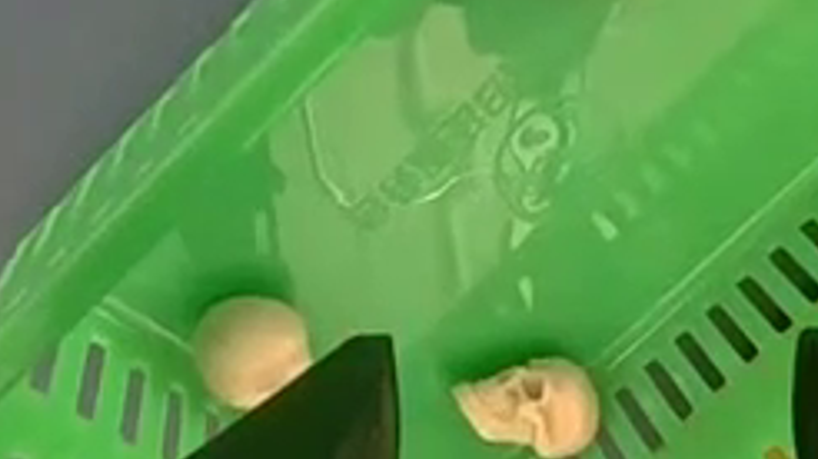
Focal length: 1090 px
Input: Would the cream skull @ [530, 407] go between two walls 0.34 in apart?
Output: No
